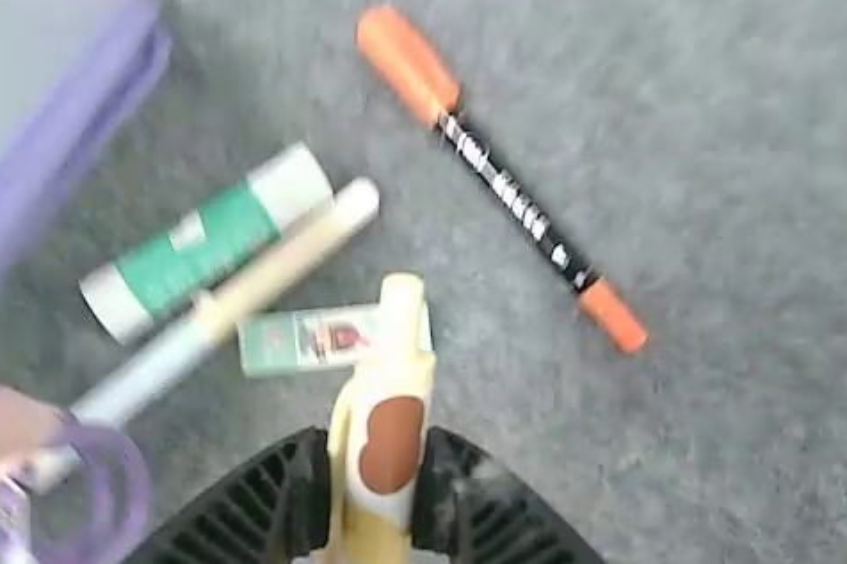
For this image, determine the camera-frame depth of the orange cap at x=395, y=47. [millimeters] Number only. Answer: 260
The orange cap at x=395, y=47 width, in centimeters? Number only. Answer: 2
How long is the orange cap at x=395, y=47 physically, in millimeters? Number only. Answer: 42
